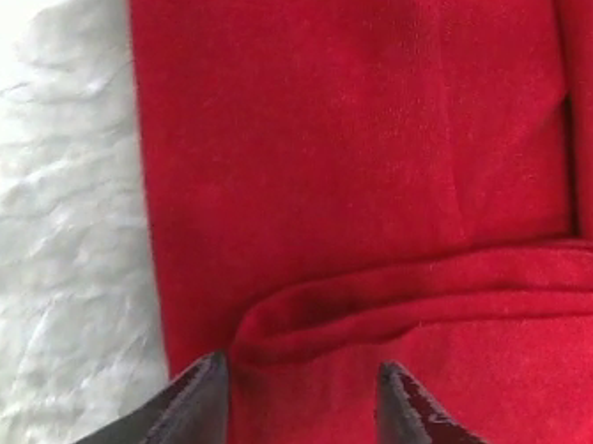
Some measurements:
Operator: Where's the red cloth at (530, 137) relative to the claw, left or right?
1: left
2: right
Robot: 2
Operator: From the fingertips, how far forward (along the gripper axis) is the red cloth at (530, 137)?
1: 26.0 cm
2: 5.5 cm
3: 12.0 cm
Robot: 2
